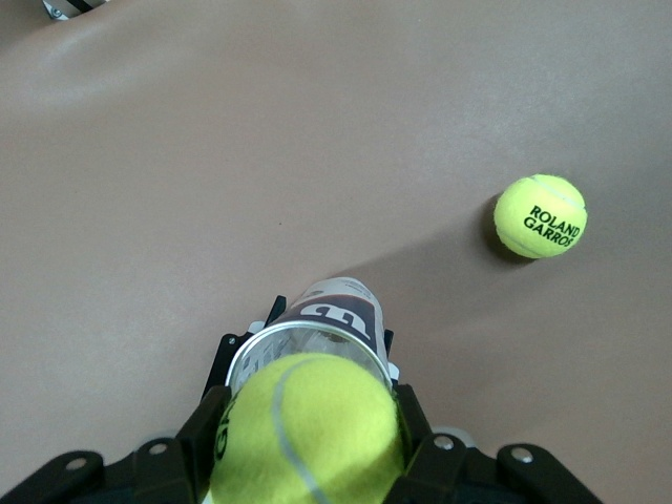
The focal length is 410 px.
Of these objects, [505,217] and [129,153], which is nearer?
[505,217]

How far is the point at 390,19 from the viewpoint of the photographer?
36.4 cm

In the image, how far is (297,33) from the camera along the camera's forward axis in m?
0.371

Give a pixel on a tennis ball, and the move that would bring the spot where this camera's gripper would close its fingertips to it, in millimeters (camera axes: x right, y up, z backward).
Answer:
(303, 425), offset (1, 13, 53)

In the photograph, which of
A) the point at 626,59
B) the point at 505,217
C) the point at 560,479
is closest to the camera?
the point at 560,479

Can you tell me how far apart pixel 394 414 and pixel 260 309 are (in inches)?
11.03

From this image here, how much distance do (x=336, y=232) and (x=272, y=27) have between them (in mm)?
198

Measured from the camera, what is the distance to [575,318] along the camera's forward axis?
36.6 cm

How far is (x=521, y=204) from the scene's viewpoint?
314 millimetres

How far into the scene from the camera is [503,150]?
14.31 inches

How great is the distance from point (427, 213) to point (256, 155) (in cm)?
16.8

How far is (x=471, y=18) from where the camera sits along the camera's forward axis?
1.177 ft

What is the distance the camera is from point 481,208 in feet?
1.207

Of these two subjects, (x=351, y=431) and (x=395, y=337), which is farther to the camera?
(x=395, y=337)

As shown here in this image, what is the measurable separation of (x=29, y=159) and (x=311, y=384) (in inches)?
16.74

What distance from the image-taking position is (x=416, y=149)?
1.213 feet

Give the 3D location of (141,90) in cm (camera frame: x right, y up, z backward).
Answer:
(-18.8, 15.6, -38.5)

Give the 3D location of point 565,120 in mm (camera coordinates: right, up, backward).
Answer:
(201, 119, -358)
